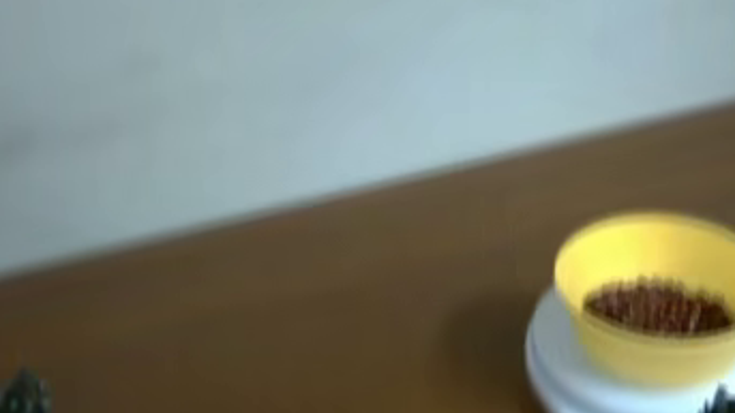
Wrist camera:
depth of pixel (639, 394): 38.9 centimeters
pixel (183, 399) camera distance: 49.3 centimeters
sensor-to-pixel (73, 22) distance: 58.9 centimeters
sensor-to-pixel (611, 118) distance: 75.5 centimeters
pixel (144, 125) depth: 64.2 centimeters
